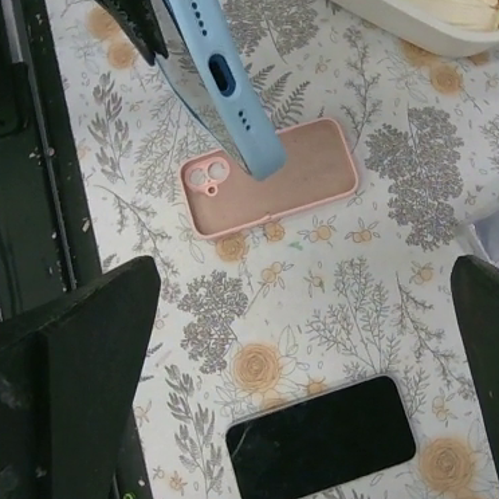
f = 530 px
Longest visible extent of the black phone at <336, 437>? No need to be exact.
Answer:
14 cm
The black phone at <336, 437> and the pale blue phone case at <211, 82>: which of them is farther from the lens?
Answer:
the black phone
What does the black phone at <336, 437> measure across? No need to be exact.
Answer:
7 cm
